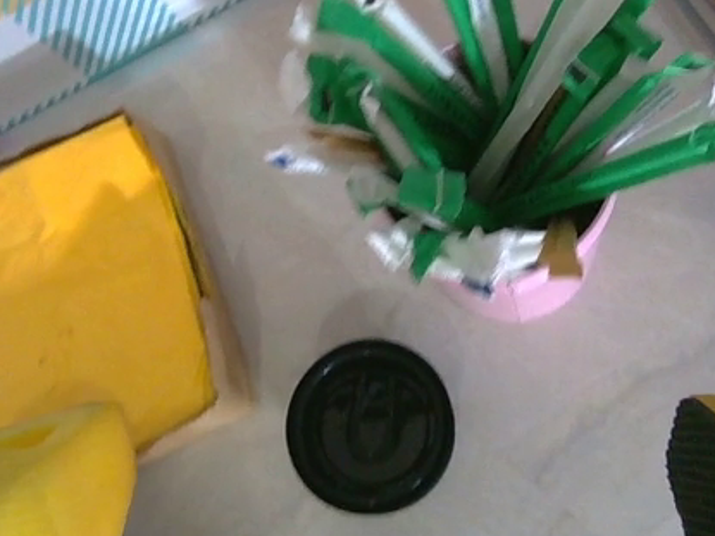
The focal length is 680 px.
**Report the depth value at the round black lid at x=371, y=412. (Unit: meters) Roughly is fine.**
0.38 m

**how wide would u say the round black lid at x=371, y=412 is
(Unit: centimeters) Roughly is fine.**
9 cm

